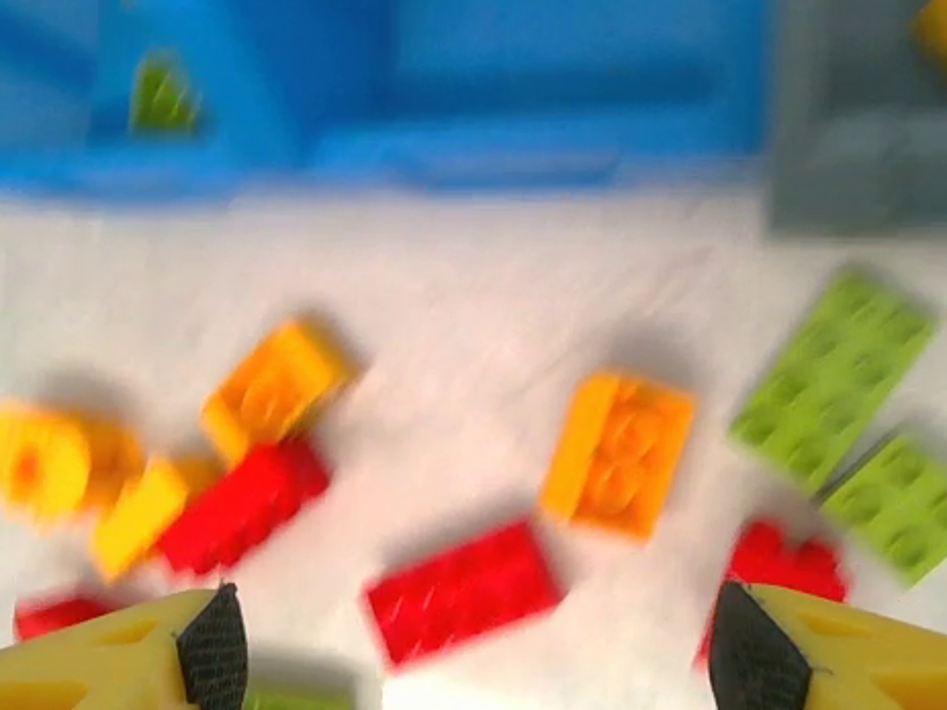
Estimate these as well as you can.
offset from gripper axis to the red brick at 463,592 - left: 0.2 cm / down: 12.5 cm
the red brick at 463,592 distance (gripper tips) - 18.3 cm
